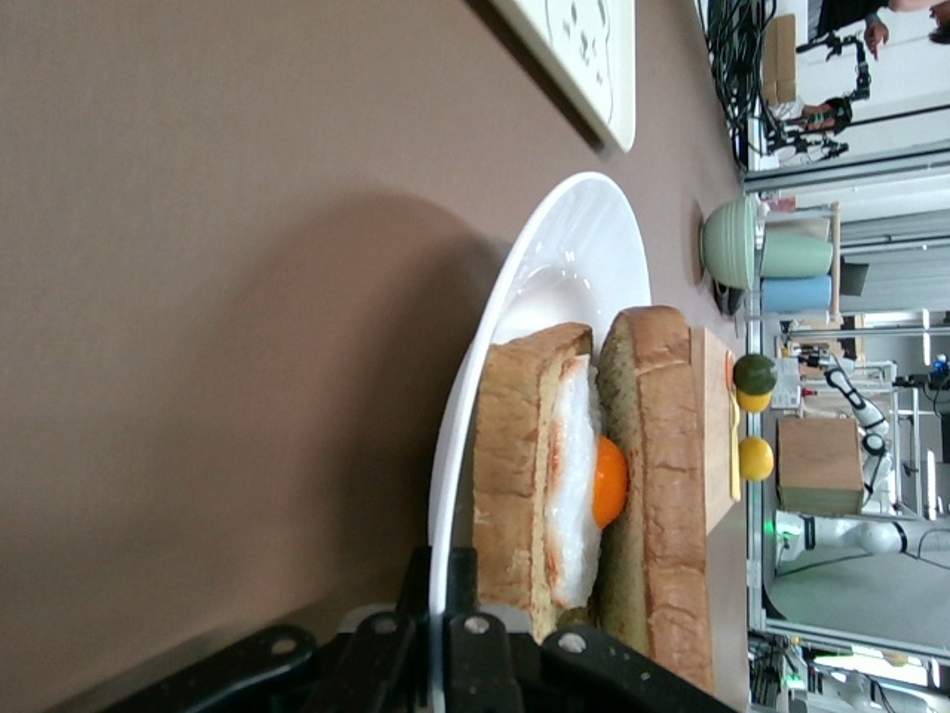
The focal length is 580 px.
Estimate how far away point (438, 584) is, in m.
0.13
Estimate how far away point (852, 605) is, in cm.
199.0
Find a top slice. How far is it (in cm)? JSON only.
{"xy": [670, 490], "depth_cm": 18.6}
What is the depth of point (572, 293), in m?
0.26
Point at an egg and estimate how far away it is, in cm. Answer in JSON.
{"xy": [607, 482], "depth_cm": 19.9}
